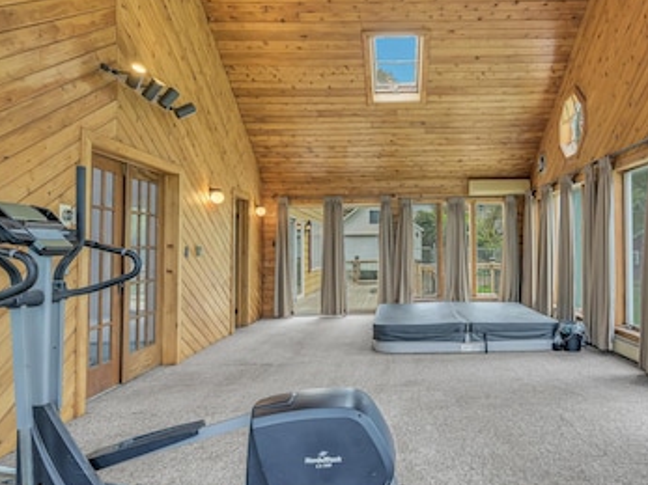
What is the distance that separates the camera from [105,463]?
236 centimetres

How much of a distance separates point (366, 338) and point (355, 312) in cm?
260

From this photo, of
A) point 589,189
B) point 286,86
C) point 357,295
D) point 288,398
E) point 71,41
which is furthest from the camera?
point 357,295

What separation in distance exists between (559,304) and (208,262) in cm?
459

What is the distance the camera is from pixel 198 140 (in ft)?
19.3

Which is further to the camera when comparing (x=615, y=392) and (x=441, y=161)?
(x=441, y=161)

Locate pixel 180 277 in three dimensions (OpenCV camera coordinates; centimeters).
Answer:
(-142, 34, 536)

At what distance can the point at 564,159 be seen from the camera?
667 centimetres

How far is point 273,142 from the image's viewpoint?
26.1ft

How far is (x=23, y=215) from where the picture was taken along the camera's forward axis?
2198mm

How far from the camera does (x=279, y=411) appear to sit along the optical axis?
207 centimetres

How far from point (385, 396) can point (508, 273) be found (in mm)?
5410

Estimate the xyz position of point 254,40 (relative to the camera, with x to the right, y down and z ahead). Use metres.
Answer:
(-0.82, -2.51, 6.30)

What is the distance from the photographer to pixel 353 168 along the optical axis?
27.9ft

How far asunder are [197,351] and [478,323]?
3.17 m

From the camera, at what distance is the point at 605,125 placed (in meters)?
5.36

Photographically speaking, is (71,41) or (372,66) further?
(372,66)

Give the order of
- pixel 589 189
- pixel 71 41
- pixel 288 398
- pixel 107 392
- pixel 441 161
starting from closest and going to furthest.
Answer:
pixel 288 398 < pixel 71 41 < pixel 107 392 < pixel 589 189 < pixel 441 161

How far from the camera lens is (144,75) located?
166 inches

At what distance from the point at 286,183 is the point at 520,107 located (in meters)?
4.05

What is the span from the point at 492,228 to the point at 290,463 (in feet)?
25.2

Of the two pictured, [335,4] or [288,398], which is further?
[335,4]

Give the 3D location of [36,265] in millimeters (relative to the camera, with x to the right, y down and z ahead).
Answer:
(-1077, 84, 2062)
